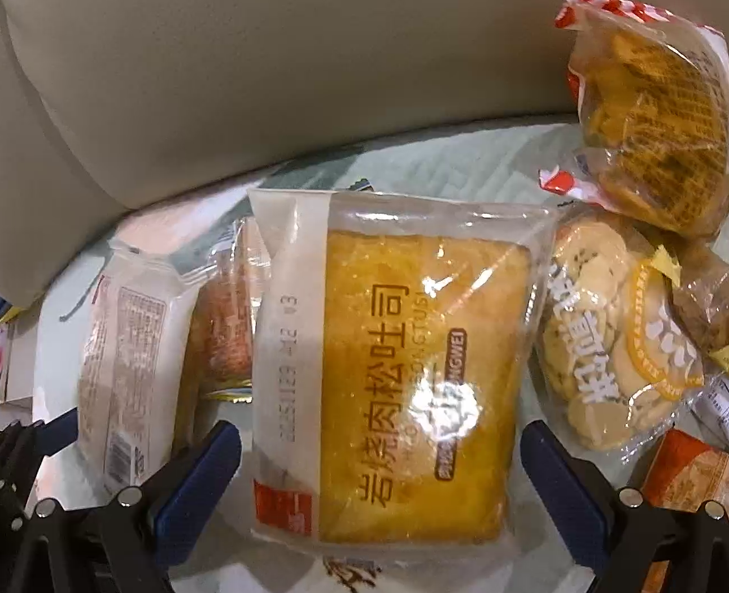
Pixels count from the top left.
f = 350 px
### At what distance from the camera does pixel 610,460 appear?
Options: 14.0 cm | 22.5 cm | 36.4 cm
14.0 cm

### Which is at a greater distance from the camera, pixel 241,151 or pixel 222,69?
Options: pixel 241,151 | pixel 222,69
pixel 241,151

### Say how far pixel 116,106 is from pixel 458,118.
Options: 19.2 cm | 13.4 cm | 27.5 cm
19.2 cm

